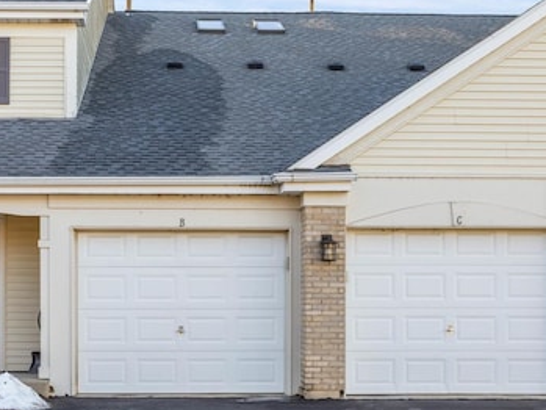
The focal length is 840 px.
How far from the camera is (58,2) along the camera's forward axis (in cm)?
1286

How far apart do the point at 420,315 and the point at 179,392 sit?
3.43m

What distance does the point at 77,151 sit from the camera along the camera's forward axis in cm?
1185

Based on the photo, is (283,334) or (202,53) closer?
(283,334)

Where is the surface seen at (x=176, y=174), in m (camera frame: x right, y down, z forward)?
(-1.30, -0.41, 11.27)

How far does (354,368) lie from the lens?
11557 millimetres

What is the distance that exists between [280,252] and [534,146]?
364 centimetres

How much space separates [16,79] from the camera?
42.2 ft

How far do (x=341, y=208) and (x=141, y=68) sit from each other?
5316 mm

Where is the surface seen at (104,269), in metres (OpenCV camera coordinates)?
(-2.33, 0.90, 11.51)

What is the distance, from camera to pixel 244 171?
11518 mm

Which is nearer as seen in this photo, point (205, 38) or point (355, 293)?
point (355, 293)

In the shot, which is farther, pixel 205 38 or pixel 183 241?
pixel 205 38

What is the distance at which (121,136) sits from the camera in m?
12.3

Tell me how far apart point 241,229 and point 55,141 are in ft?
10.1

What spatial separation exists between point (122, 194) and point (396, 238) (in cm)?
376

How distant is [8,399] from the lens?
993 centimetres

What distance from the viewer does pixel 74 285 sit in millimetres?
11398

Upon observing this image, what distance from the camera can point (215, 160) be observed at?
11722 millimetres

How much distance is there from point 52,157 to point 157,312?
2.62 m

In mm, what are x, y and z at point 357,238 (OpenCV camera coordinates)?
(1130, 453, 11618)
